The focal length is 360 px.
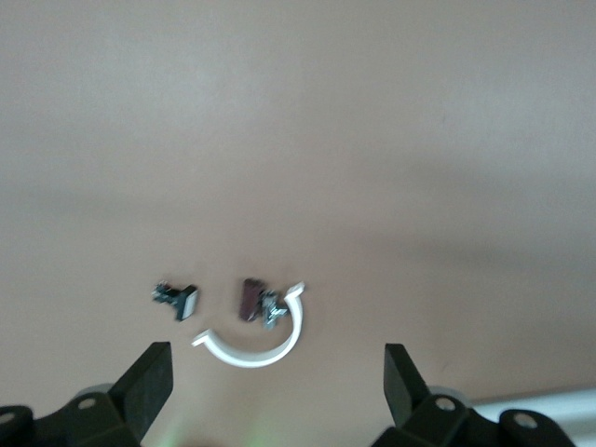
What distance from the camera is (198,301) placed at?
0.572 m

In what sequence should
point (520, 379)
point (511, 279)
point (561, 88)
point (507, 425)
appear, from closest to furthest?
point (507, 425), point (561, 88), point (511, 279), point (520, 379)

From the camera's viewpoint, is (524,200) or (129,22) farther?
(524,200)

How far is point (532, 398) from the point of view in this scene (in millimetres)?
578

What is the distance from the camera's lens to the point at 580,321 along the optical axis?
543mm

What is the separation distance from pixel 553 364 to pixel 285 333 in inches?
16.81

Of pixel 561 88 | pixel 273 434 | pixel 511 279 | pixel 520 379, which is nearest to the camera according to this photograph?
pixel 561 88

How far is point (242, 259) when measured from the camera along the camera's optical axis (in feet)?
1.797

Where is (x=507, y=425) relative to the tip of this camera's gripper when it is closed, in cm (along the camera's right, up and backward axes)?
(6.5, 1.0, 6.9)

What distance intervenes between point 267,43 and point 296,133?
11.9 centimetres

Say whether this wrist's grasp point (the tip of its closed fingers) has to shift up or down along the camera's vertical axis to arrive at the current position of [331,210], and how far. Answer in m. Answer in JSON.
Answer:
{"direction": "up", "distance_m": 0.086}

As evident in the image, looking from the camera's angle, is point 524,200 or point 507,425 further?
point 524,200

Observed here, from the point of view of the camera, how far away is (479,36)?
0.447 metres

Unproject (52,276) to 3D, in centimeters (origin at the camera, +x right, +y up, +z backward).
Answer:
(-39.9, -7.8, -57.5)

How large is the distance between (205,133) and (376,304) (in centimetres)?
35.7

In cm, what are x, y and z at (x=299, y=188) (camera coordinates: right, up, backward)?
(-0.2, 5.5, -51.3)

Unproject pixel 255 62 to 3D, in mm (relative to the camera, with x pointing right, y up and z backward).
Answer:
(-59, 216, -471)

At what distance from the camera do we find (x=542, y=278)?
1.730ft

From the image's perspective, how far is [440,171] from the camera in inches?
19.47

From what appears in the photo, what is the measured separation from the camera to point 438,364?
0.577 metres

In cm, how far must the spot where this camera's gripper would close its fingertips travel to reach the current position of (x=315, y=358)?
45.1

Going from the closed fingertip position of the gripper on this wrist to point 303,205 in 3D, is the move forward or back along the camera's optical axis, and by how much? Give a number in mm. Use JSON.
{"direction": "forward", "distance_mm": 355}

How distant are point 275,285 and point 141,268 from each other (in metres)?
0.212

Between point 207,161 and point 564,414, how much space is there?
26.55 inches

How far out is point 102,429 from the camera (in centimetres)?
8.9

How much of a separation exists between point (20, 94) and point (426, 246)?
2.006 ft

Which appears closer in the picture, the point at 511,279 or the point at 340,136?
the point at 340,136
